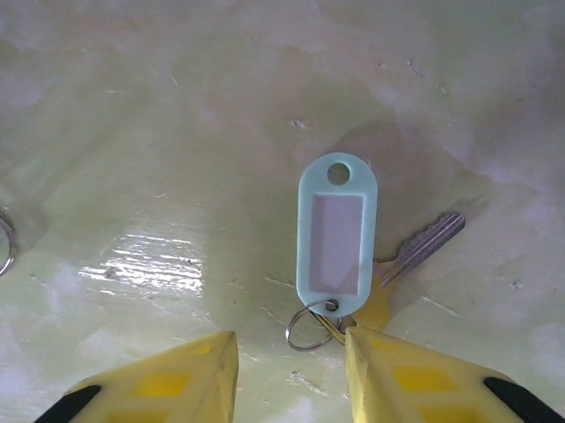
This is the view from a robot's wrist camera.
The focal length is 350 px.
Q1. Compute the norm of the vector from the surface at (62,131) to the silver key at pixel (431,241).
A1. The actual distance between the surface at (62,131) and the silver key at pixel (431,241) is close to 11 centimetres.

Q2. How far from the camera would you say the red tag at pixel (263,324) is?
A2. I can't tell, because I don't see any red tag.

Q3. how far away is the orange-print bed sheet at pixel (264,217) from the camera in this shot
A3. I can't see the orange-print bed sheet here.

